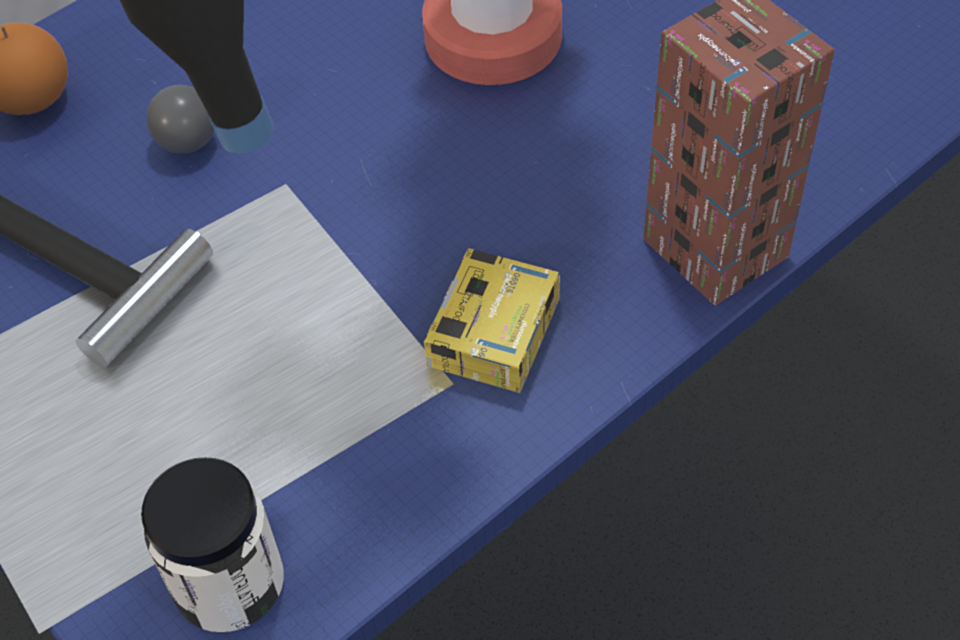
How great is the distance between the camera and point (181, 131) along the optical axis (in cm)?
102.5

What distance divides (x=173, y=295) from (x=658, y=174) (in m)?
0.34

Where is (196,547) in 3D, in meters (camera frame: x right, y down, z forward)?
(-0.151, 0.121, 0.757)

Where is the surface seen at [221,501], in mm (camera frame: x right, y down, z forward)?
(-141, 99, 772)

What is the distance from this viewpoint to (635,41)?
1.11 m

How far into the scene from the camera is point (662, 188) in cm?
93.5

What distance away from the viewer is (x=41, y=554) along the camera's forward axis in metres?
0.87

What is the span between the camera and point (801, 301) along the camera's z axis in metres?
1.76

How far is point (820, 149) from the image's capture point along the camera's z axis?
103.9 cm

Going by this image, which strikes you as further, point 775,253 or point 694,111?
point 775,253

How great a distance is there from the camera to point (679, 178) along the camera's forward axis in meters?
0.91

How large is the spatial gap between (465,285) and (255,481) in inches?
7.36

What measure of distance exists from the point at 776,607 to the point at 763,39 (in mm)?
849

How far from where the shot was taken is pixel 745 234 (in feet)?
3.00

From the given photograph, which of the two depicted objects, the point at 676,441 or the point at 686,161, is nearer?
the point at 686,161

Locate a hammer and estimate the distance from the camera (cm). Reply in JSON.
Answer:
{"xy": [108, 276], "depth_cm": 96.4}

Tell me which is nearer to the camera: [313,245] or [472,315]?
[472,315]

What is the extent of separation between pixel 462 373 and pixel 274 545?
0.18 metres
